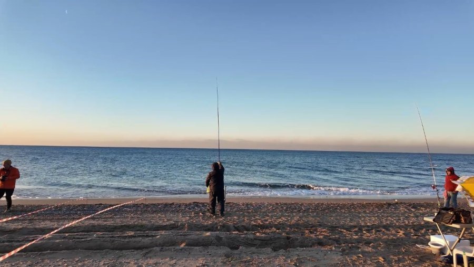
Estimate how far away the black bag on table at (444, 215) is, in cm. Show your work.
Edge pixels: (434, 216), (456, 216)
True size: about 33.5 cm
Size in the image = 456 - 434 = 22 px
Focal length: about 280 px
Depth = focal length * true size / size in the image = 280 * 33.5 / 22 = 426.4 cm
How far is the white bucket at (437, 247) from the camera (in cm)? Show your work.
Edge pixels: (428, 245), (444, 245)
True size: about 28.9 cm
Size in the image = 444 - 428 = 16 px
Depth = focal length * true size / size in the image = 280 * 28.9 / 16 = 505.8 cm
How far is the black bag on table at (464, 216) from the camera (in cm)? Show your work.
Edge pixels: (456, 217), (473, 217)
True size: about 26.9 cm
Size in the image = 473 - 456 = 17 px
Depth = focal length * true size / size in the image = 280 * 26.9 / 17 = 443.1 cm
